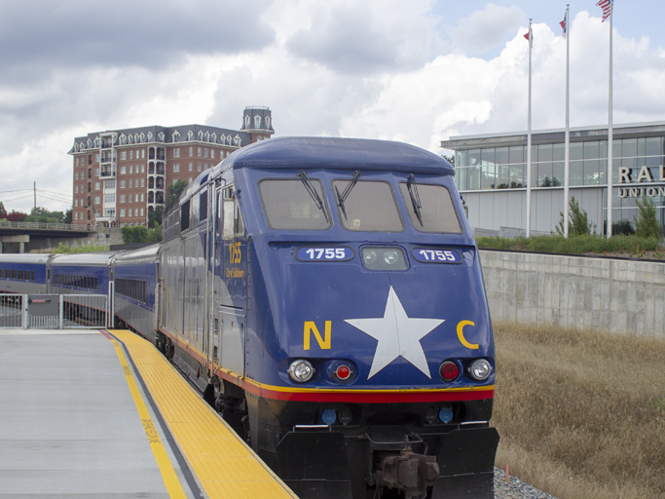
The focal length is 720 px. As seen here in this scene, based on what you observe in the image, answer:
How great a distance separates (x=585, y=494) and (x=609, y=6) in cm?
3066

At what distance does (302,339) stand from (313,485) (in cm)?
127

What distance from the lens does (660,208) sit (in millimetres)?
41748

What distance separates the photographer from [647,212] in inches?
1343

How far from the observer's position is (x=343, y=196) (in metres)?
7.30

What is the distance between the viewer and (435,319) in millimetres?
6561

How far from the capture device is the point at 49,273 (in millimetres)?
38115

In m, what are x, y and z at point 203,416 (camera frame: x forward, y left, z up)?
(8.75, 1.58, -2.05)

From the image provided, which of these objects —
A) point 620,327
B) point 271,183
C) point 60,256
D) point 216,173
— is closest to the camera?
point 271,183

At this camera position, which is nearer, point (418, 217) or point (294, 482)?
point (294, 482)

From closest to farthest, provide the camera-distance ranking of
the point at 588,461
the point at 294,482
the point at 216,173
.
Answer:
the point at 294,482, the point at 216,173, the point at 588,461

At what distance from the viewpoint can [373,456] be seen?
6.37 meters

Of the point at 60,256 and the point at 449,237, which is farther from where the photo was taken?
the point at 60,256

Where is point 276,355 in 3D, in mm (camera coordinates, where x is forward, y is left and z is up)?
(6260, 494, -921)

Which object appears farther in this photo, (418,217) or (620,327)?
(620,327)

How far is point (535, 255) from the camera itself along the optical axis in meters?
31.1

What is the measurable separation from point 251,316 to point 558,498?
504 centimetres

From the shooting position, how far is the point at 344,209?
23.7 feet

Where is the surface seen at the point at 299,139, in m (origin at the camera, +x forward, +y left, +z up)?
(7.70, 0.36, 1.16)

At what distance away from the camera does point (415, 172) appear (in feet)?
25.4

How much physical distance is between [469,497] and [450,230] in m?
2.58

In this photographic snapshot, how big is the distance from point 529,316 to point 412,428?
25.8m

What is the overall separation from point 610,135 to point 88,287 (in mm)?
25534
